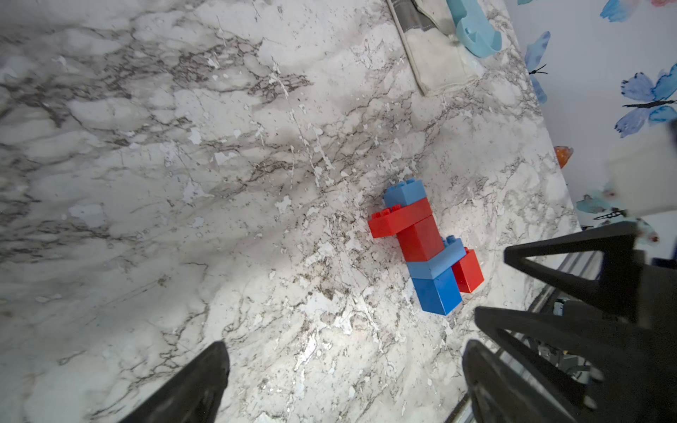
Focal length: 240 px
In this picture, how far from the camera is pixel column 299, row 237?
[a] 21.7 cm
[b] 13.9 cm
[a]

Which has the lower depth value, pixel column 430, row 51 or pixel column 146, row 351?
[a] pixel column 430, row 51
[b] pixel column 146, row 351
[b]

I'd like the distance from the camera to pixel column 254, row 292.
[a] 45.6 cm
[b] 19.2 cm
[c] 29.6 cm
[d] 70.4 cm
[b]

